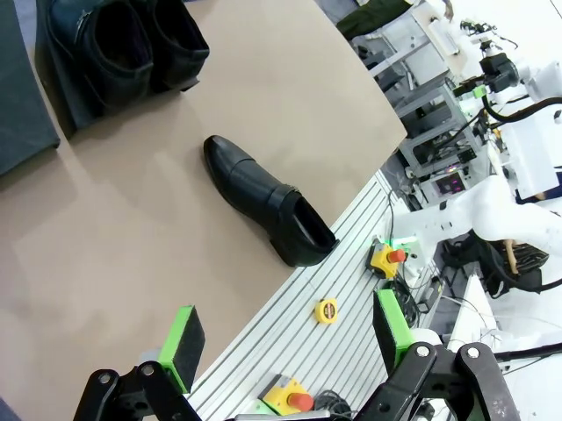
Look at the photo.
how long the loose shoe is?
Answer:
Roughly 0.270 m
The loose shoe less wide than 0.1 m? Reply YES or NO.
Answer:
YES
